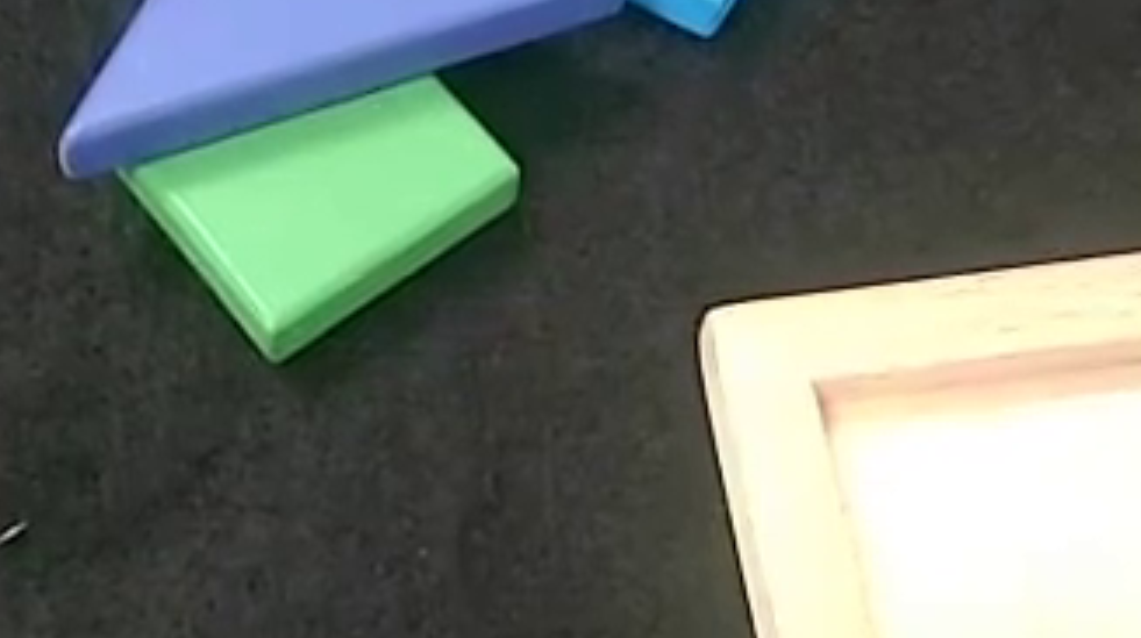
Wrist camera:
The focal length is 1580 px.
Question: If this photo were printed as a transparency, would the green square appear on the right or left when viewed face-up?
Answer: Left.

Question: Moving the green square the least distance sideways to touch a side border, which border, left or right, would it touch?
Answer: Left.

